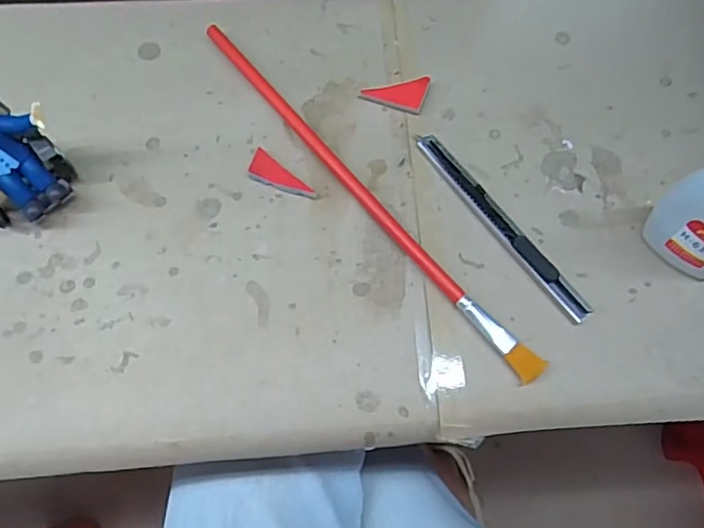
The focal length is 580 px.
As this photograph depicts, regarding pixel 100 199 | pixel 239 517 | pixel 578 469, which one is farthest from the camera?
pixel 578 469

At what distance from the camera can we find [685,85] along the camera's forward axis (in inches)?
12.98

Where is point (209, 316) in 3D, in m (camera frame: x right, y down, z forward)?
(-0.071, 0.026, 0.291)

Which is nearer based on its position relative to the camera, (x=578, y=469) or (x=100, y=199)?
(x=100, y=199)

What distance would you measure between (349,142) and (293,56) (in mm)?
66

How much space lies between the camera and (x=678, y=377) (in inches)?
10.78

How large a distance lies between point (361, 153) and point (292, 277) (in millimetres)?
80

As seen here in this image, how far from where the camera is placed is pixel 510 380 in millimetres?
271

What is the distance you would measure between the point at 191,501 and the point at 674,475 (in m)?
0.78

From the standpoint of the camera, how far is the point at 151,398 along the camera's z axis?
0.28 metres

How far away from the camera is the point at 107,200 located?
12.36 inches

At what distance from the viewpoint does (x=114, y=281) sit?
0.979 feet

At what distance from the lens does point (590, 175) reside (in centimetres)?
31.3

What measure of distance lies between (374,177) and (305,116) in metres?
0.05

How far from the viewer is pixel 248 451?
27.2cm

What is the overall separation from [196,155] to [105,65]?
0.09 meters

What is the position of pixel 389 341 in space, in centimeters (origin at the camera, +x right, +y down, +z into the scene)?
(1.8, 3.7, 28.3)

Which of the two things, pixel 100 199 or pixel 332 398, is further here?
pixel 100 199

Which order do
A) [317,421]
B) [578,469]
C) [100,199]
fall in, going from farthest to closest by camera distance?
[578,469]
[100,199]
[317,421]

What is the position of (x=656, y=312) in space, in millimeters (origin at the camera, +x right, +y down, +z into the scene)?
(149, 24, 285)

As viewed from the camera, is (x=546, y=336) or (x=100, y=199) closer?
(x=546, y=336)

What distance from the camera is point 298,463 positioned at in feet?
1.21

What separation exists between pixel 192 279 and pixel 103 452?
9.1cm
